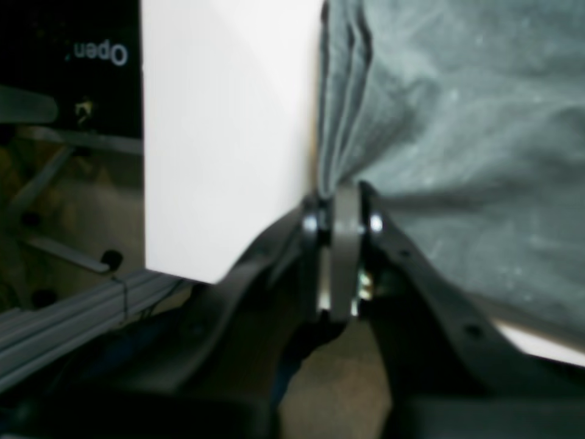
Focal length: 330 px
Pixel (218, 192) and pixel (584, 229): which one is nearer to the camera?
pixel (584, 229)

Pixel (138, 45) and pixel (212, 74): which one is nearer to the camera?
pixel (212, 74)

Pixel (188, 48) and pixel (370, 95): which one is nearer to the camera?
pixel (370, 95)

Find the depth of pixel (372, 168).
14.1 cm

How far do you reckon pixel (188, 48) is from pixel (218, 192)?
8.4 cm

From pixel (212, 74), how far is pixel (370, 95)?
10.4 cm

